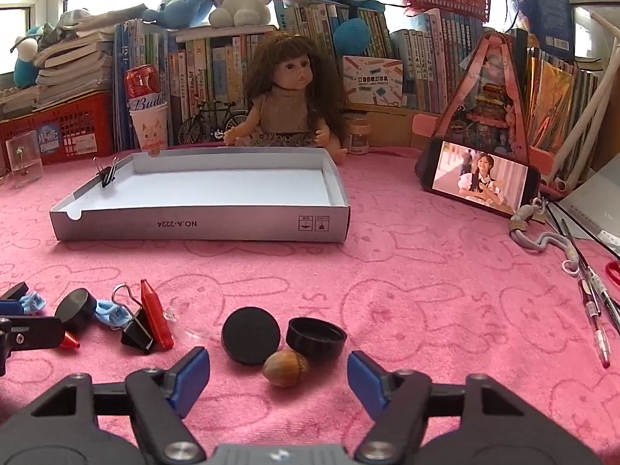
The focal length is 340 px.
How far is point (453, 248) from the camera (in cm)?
29.6
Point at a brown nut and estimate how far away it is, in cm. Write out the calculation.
Pixel: (285, 367)
Endpoints: (270, 383), (299, 354)
Size in pixels = √((299 − 270)² + (383 − 354)²) = 41 px
Physical size ≈ 2.1 cm
Depth = focal length × physical size ÷ size in pixels = 340 × 2.1 ÷ 41 = 17.4 cm
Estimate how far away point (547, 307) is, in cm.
21.9
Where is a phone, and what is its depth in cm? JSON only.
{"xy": [481, 177], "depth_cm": 38.2}
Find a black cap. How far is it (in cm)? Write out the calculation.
Pixel: (316, 337)
Endpoints: (287, 330), (342, 349)
Size in pixels = √((342 − 287)² + (349 − 330)²) = 58 px
Physical size ≈ 3.2 cm
Depth = focal length × physical size ÷ size in pixels = 340 × 3.2 ÷ 58 = 18.8 cm
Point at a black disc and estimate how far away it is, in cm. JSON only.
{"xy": [250, 334], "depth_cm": 18.7}
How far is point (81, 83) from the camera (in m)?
0.548
